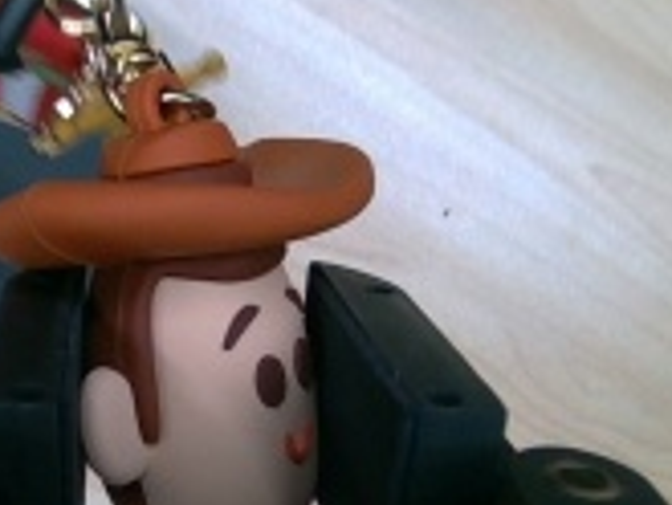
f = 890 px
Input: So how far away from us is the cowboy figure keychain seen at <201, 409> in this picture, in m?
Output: 0.088 m
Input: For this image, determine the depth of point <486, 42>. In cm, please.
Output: 32.0 cm
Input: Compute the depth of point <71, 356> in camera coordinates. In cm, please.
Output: 8.1 cm
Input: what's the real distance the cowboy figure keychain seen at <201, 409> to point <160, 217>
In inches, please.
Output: 0.8 in
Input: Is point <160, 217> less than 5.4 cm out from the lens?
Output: no
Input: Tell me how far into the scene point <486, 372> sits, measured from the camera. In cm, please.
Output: 31.9 cm
